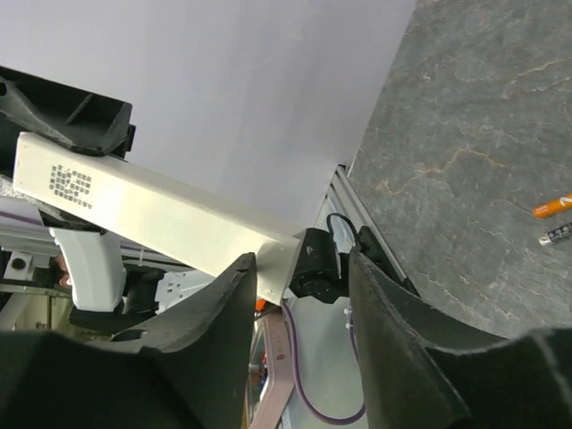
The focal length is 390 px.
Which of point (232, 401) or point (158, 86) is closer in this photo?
point (232, 401)

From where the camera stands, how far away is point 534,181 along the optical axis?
1.106 ft

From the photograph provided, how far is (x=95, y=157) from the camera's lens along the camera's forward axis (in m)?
0.191

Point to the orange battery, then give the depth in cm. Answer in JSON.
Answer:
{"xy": [560, 204], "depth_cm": 29.9}

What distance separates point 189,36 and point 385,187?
1.338ft

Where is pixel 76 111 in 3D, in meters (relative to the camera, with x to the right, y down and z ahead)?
(-0.121, -0.060, 0.228)

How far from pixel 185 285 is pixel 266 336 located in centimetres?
39.5

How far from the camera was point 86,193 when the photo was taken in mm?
184

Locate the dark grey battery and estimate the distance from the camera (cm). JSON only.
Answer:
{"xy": [568, 229], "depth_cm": 29.2}

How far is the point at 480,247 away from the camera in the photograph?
1.266 ft

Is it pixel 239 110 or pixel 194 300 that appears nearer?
pixel 194 300

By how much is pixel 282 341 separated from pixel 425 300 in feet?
1.633

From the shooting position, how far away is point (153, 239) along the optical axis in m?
0.173

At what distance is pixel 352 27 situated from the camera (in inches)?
26.29

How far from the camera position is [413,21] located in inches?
24.04

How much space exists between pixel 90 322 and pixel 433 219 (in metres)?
0.464

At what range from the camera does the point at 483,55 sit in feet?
1.428

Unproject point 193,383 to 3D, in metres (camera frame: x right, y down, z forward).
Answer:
(-0.015, 0.027, 0.063)

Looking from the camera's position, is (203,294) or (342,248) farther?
(342,248)
